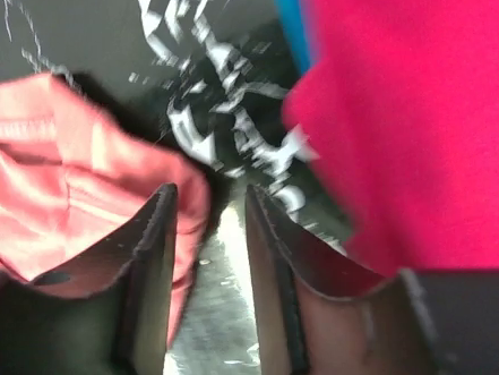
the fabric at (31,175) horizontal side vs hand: Left
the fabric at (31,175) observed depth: 20.2 centimeters
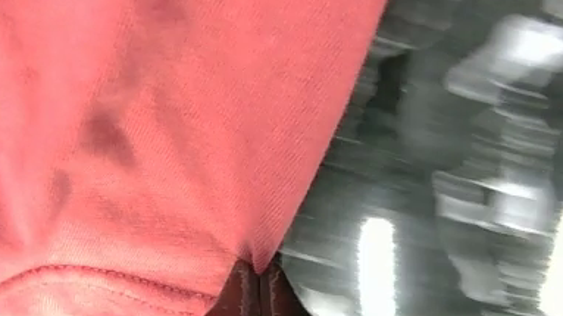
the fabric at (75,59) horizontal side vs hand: Left
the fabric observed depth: 11.9 centimeters
